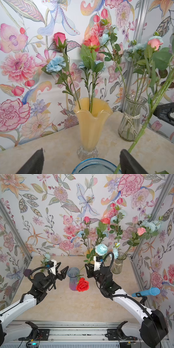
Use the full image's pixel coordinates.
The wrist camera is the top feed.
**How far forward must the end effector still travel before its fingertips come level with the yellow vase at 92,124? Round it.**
22 centimetres

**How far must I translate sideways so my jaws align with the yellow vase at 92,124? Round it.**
right 3 centimetres

